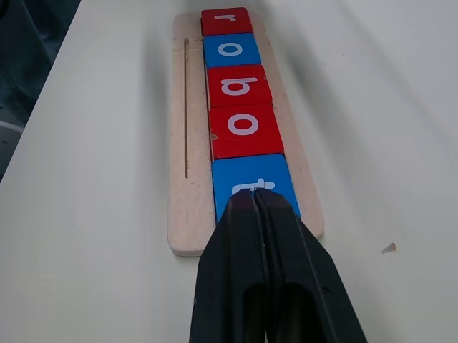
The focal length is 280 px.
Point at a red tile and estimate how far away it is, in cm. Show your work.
Pixel: (244, 130)
Endpoints: (212, 134), (277, 127)
Span in pixels = √((277 - 212)² + (134 - 127)²) = 65 px
Actual span ≈ 3.0 cm
Depth = focal length × actual span / span in pixels = 280 × 3.0 / 65 = 12.9 cm
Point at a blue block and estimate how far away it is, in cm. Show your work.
Pixel: (225, 50)
Endpoints: (204, 52), (257, 48)
Span in pixels = √((257 - 204)² + (52 - 48)²) = 53 px
Actual span ≈ 3.1 cm
Depth = focal length × actual span / span in pixels = 280 × 3.1 / 53 = 16.4 cm
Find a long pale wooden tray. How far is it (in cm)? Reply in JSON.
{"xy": [191, 204], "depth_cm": 12.1}
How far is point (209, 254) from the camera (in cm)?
6.9
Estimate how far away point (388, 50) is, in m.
0.190
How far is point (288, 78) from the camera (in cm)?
17.5
